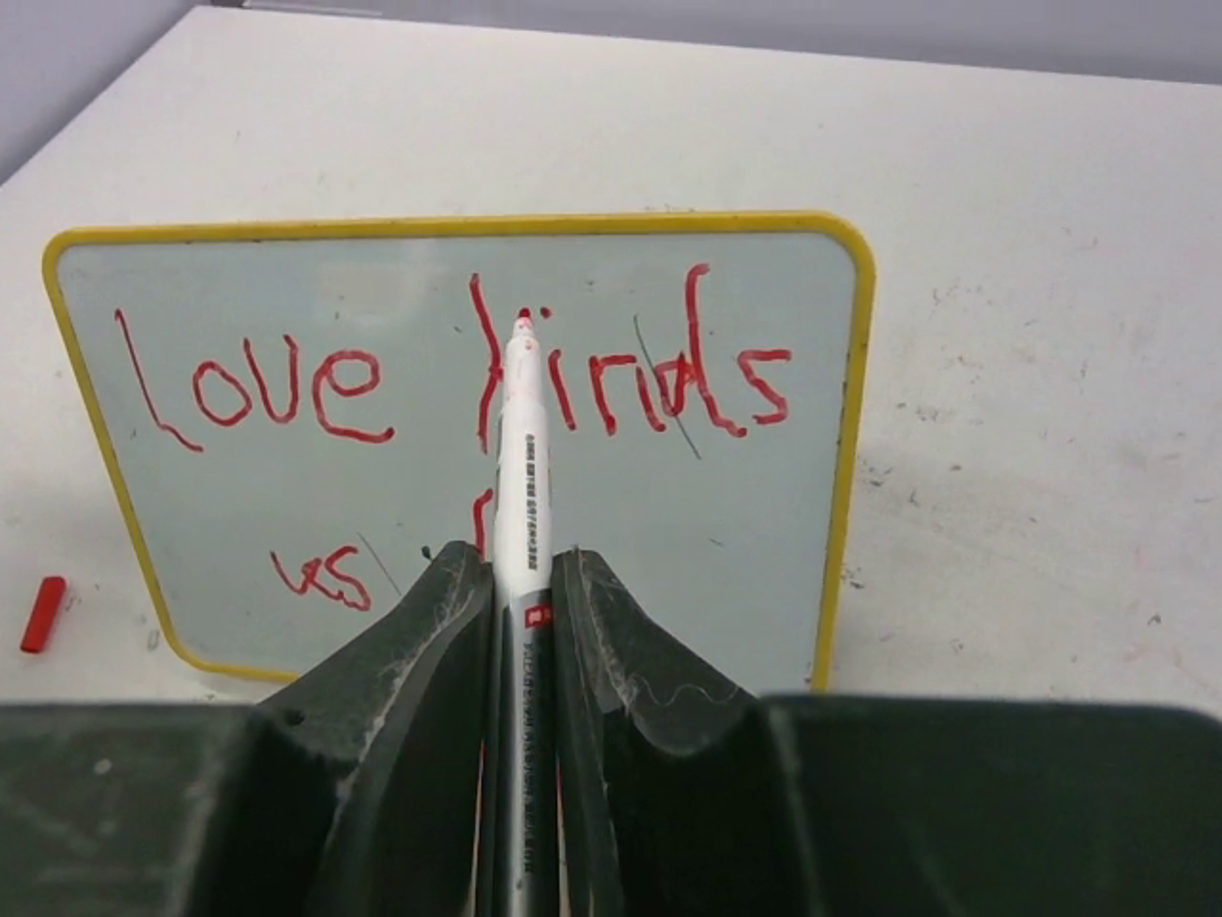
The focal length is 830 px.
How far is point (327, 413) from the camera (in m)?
0.31
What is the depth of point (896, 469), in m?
0.42
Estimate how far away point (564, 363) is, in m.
0.28
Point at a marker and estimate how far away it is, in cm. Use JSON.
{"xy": [527, 629], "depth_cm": 12.2}
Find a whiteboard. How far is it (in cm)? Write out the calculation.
Location: (287, 348)
Endpoints: (104, 451), (854, 451)
Apparent size = 854 - 104 = 750 px
Real size ≈ 29.5 cm
Depth = focal length · real size / apparent size = 830 · 29.5 / 750 = 32.6 cm
